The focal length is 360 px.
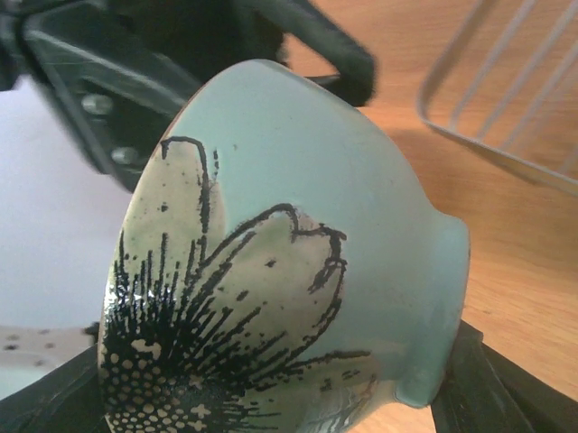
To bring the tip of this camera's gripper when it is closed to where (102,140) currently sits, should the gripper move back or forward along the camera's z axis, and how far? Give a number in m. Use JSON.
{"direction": "forward", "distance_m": 0.035}

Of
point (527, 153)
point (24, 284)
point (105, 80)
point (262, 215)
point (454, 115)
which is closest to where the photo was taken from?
point (262, 215)

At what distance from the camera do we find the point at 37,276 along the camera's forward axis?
59.5cm

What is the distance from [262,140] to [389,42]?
397mm

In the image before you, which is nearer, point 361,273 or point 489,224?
point 361,273

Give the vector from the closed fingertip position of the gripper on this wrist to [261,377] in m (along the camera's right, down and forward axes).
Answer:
(-0.005, -0.004, -0.030)

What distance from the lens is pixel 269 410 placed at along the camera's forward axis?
6.6 centimetres

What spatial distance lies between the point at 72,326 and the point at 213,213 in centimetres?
72.7

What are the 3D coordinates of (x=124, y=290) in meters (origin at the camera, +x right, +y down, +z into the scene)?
(-0.030, 0.014, 0.066)

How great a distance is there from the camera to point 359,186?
0.241ft

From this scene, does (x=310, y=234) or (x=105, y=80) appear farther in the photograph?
(x=105, y=80)

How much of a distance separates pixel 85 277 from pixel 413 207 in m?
0.696

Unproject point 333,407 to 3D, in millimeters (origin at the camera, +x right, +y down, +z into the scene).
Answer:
(9, 38, 69)

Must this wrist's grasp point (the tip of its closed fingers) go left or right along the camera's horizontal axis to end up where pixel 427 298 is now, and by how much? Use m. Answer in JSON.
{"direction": "right", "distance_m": 0.029}

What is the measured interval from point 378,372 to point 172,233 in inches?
1.95

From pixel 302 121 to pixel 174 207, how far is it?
0.103 ft

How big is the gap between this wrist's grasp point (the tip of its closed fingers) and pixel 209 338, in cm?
3.6

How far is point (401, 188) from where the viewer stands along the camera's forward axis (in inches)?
3.11

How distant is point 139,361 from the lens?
6.5cm

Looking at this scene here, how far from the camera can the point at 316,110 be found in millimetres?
77

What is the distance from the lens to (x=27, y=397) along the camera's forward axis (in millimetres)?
61

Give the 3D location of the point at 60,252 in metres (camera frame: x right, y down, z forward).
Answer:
(-0.388, 0.066, 0.606)

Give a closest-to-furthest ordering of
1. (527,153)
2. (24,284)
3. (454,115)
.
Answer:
(527,153) → (454,115) → (24,284)

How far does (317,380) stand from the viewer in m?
0.067

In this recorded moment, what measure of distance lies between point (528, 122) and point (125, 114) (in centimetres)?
27.6

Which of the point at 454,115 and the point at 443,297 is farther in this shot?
the point at 454,115

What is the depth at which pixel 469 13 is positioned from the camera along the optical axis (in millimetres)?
333
